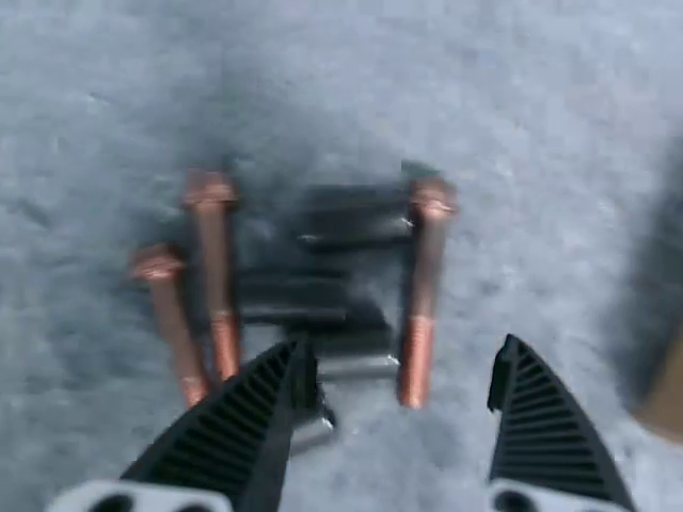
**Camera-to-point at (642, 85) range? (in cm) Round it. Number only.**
18

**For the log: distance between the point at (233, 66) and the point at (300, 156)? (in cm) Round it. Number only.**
4

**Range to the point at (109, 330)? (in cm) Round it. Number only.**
17

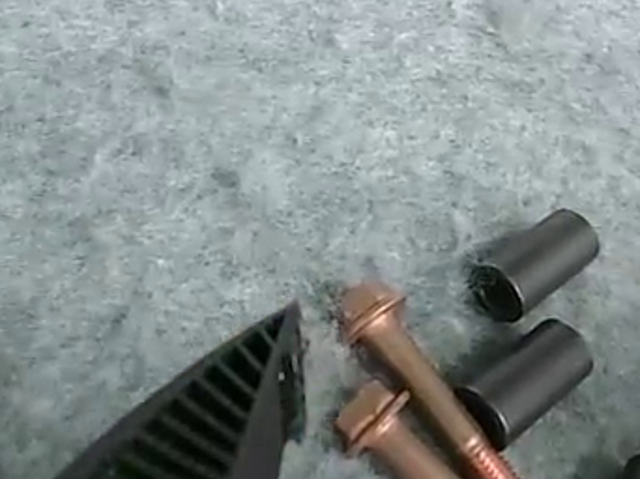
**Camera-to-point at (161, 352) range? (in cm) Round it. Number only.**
19

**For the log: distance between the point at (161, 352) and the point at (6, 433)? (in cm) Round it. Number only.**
3

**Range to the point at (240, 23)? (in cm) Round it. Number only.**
25

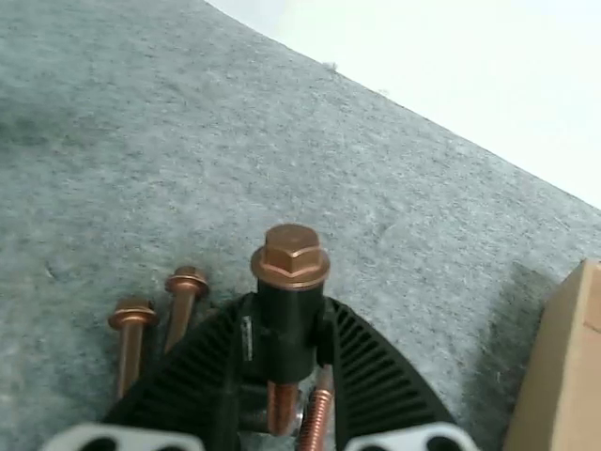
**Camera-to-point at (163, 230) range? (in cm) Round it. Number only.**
23

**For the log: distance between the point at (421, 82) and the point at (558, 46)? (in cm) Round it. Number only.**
12

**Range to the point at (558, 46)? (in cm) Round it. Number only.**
35

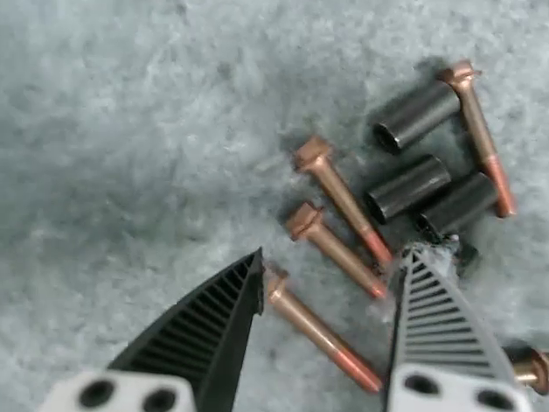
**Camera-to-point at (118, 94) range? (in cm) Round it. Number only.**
18

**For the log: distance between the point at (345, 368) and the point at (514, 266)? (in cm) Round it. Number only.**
9

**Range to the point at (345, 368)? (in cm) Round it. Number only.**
17

